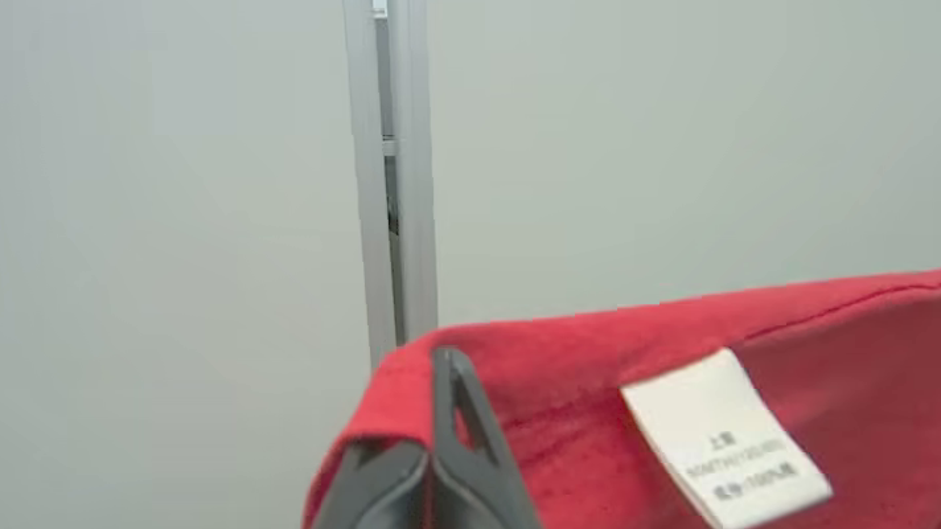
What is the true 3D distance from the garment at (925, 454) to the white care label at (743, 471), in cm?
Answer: Just about 11.8 centimetres.
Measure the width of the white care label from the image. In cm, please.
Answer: Around 3.2 centimetres, I'd say.
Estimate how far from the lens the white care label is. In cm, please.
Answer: I'd estimate 11.3 centimetres.
